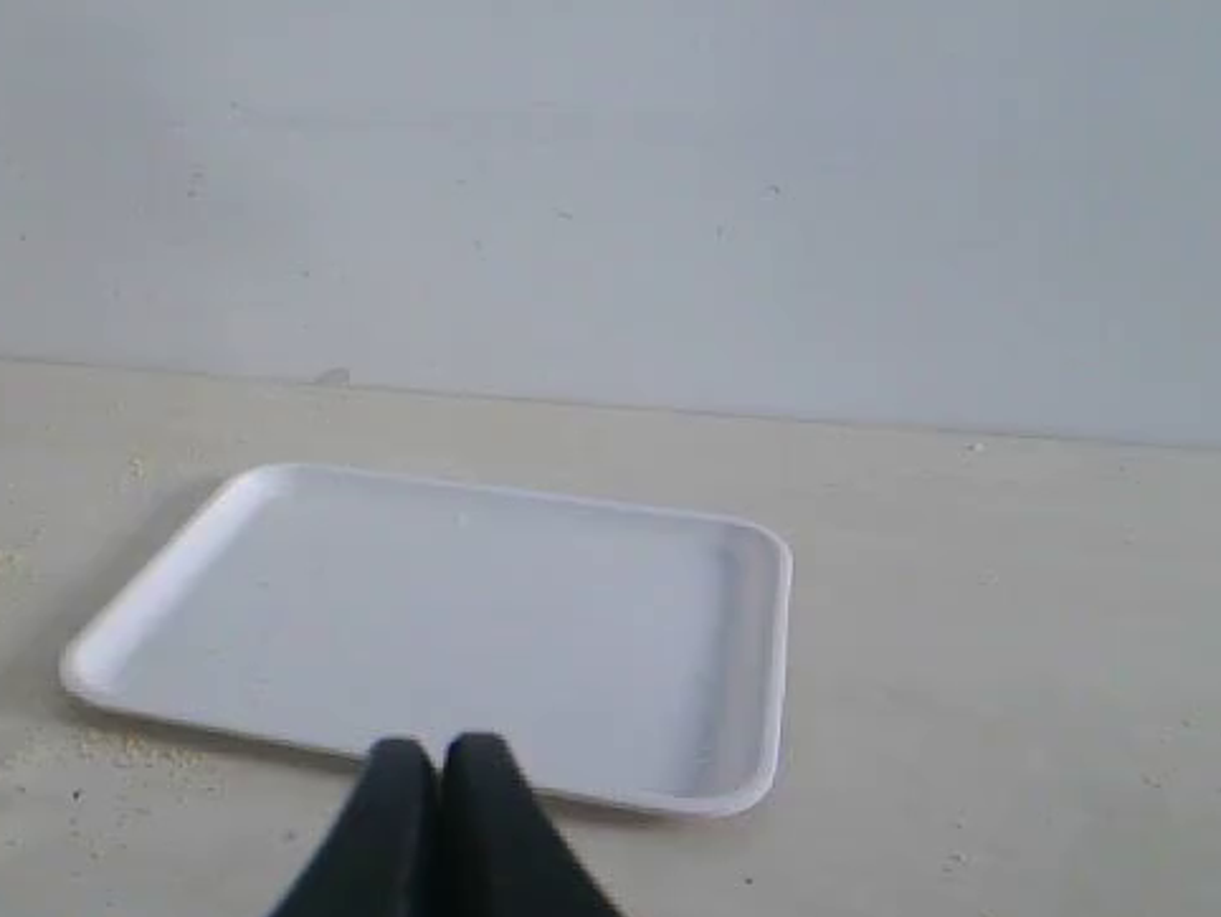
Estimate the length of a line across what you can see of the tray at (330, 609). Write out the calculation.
True span: about 26.6 cm
Edges: (122, 591), (783, 676)
Span in the image = sqrt((783 - 122)^2 + (676 - 591)^2) = 666 px
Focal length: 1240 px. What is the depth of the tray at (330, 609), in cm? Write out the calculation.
Distance from the camera = focal length * true span / span in the image = 1240 * 26.6 / 666 = 49.5 cm
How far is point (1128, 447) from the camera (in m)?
0.65
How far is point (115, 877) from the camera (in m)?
0.39
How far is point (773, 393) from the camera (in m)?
0.68
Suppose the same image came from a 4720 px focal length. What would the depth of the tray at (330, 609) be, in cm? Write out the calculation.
Distance from the camera = focal length * true span / span in the image = 4720 * 26.6 / 666 = 188.5 cm
